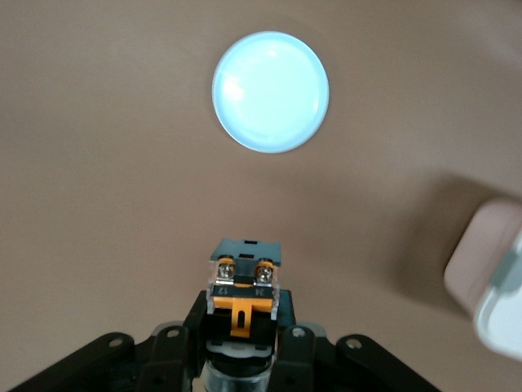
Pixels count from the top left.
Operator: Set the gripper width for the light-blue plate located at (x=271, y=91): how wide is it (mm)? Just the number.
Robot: 191
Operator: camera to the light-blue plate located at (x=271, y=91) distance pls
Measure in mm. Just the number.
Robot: 524
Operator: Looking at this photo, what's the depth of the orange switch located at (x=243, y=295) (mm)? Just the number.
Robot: 128
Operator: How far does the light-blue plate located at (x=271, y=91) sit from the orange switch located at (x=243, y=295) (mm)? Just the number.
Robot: 452
